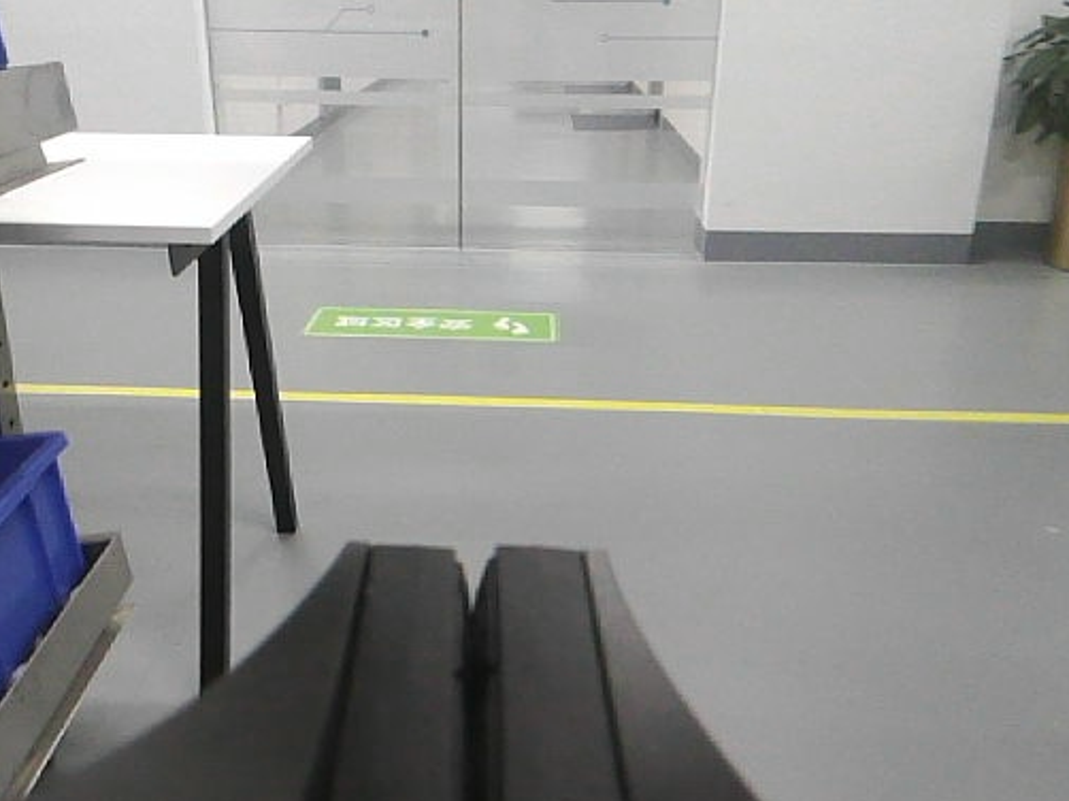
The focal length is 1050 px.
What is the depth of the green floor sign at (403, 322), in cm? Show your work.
Real size ≈ 73.0 cm
Opposite edges: (312, 320), (557, 327)
Size in pixels = √((557 − 312)² + (327 − 320)²) = 245 px
Distance from the camera = focal length × real size / size in pixels = 1050 × 73.0 / 245 = 312.9 cm
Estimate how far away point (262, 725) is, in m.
0.08
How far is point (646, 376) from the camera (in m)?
2.71
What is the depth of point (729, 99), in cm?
356.3
